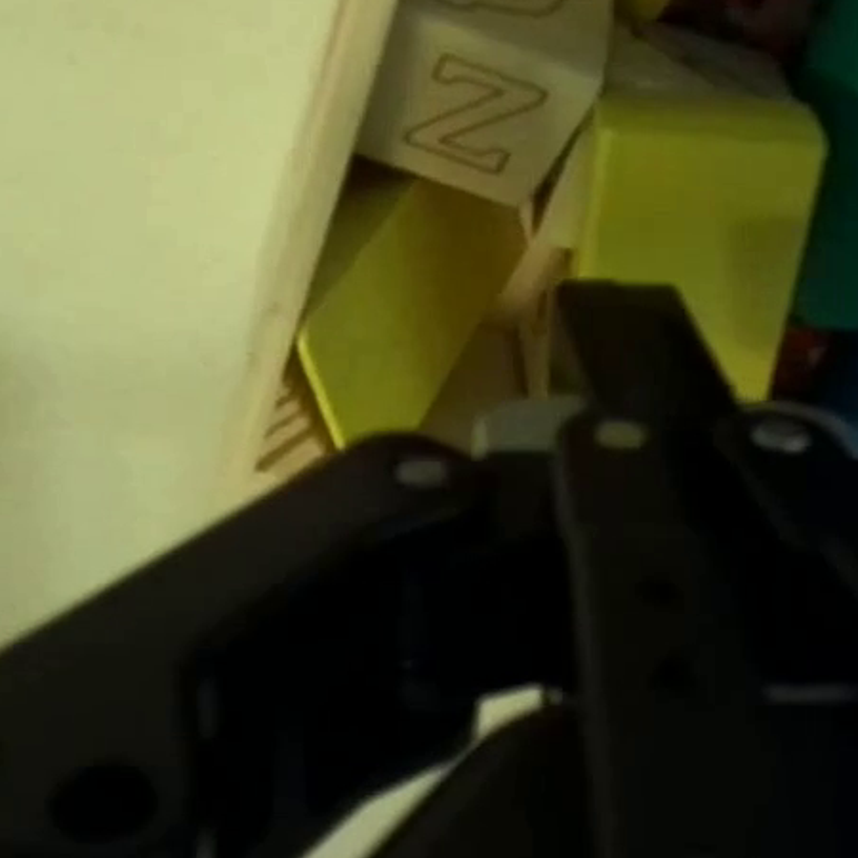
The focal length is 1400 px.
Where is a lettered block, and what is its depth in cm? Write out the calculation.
Pixel: (489, 77)
Edges: (394, 18), (599, 86)
Span in the image = sqrt((599 - 394)**2 + (86 - 18)**2) = 216 px
Actual span ~ 2.7 cm
Depth = focal length * actual span / span in the image = 1400 * 2.7 / 216 = 17.5 cm
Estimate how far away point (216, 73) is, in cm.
23.2
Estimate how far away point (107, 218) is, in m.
0.244
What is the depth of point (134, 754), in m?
0.089
